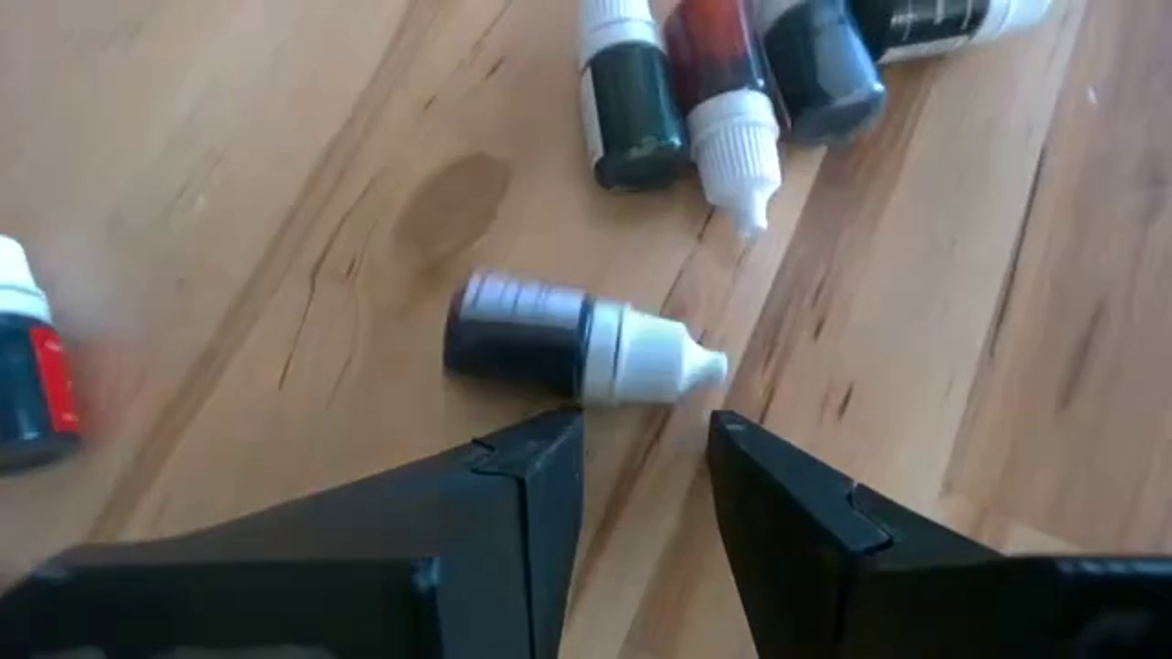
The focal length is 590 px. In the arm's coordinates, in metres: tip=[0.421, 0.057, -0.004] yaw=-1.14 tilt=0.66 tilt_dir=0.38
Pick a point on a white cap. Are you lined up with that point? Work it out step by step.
White cap: at (649, 357)
Spot straight below the gripper: (653, 430)
Offset right in the picture ≈ -0.003 m
Offset up in the picture ≈ 0.011 m
Picture right, in the arm's axes = (cos(yaw), sin(yaw)) = (cos(-1.14), sin(-1.14)) = (0.418, -0.909)
Picture up, in the arm's axes = (-sin(yaw), cos(yaw)) = (0.909, 0.418)
Move = offset right × picture right + offset up × picture up = -0.003 × (0.418, -0.909) + 0.011 × (0.909, 0.418) = (0.009, 0.007) m
Target = tip + move = (0.421, 0.057) + (0.009, 0.007) = (0.430, 0.064) m
Length of the move = √(0.009² + 0.007²) = 0.011 m
Lined up (within 0.02 m)? 0.011 < 0.02, so yes
